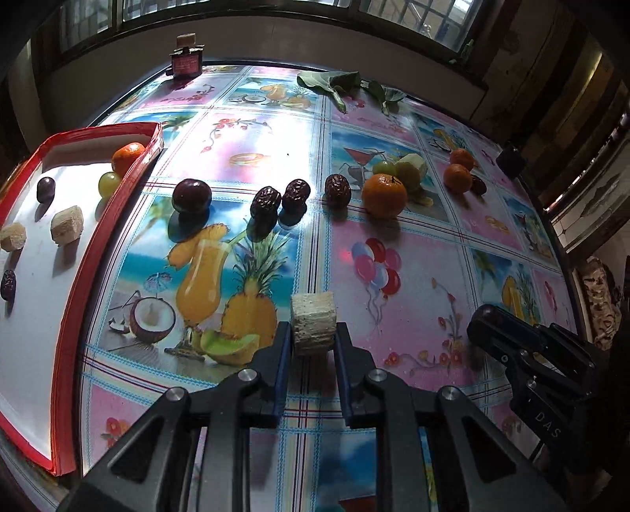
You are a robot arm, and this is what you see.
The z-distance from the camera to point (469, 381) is 14.0 centimetres.
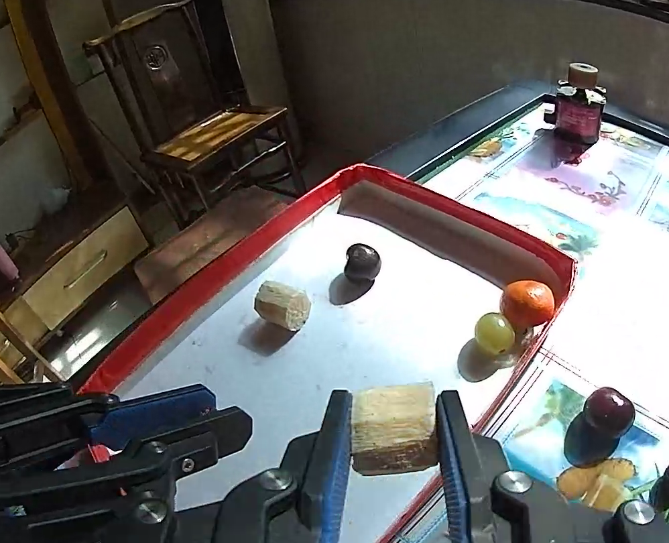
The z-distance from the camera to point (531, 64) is 103.2 centimetres.
